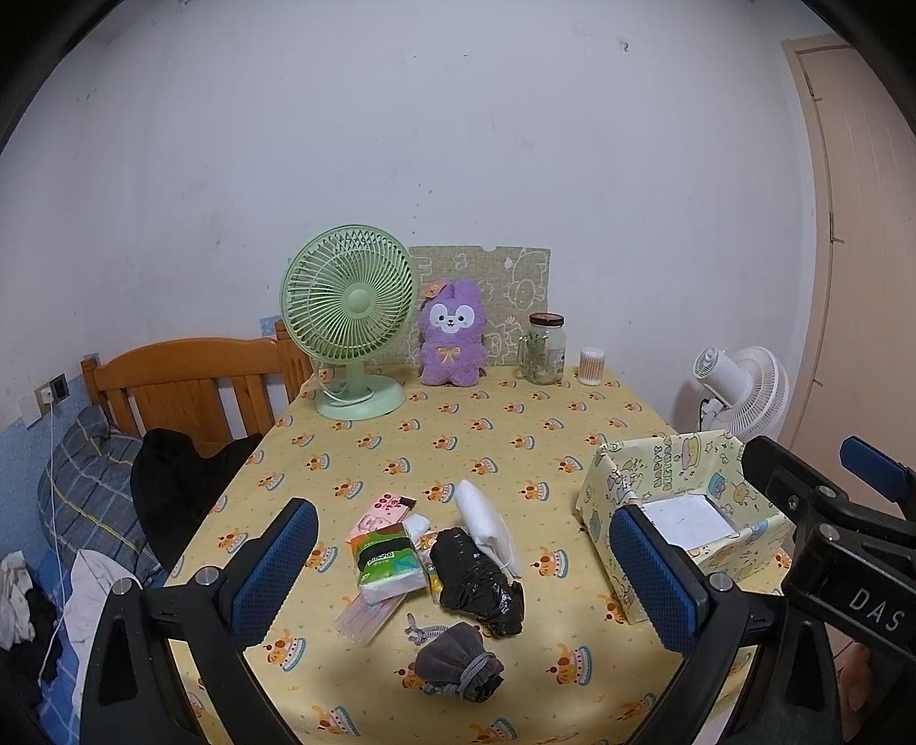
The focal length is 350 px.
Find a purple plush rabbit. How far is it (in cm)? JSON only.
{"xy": [453, 338], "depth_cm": 69.8}
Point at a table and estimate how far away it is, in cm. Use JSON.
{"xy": [458, 436], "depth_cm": 54.9}
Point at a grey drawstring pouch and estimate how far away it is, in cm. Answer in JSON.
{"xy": [458, 665], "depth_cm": 19.3}
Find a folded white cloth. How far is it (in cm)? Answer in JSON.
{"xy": [487, 525], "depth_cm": 26.3}
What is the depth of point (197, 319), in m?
0.718
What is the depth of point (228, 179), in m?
0.583
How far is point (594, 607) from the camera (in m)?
0.265
